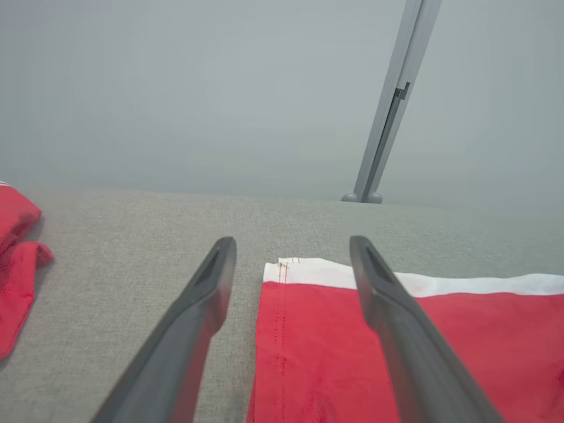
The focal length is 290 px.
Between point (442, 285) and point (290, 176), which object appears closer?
point (442, 285)

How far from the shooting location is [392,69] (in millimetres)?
583

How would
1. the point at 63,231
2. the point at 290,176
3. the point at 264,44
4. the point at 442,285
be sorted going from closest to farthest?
the point at 442,285 → the point at 63,231 → the point at 264,44 → the point at 290,176

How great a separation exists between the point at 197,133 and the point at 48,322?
47.5cm

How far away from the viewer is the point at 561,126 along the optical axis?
0.671 meters

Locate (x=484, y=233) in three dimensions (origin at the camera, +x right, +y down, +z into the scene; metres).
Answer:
(0.276, 0.030, 0.371)

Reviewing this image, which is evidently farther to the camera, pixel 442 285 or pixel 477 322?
pixel 442 285

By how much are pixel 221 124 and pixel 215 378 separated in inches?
20.42

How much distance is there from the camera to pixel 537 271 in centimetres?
30.4

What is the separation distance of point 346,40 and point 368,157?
0.248 metres

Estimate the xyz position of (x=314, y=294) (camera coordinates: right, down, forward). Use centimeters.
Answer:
(2.4, 6.1, 20.8)

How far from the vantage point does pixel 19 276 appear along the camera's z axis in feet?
0.652

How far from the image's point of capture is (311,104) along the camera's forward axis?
23.57 inches

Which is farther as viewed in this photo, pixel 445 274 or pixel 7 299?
pixel 445 274

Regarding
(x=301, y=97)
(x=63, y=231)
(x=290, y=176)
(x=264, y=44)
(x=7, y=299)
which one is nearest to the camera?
(x=7, y=299)

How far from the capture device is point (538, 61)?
0.595 metres

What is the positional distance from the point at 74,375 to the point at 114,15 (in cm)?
55.6

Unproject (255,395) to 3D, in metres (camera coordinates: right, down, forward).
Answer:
(-0.014, 0.097, 0.147)

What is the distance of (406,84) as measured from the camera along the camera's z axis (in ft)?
1.992

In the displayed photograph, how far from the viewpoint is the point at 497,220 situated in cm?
42.0

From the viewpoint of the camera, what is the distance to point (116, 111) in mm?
565

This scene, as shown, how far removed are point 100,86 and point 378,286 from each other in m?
0.631

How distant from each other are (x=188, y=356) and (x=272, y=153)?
0.596 meters
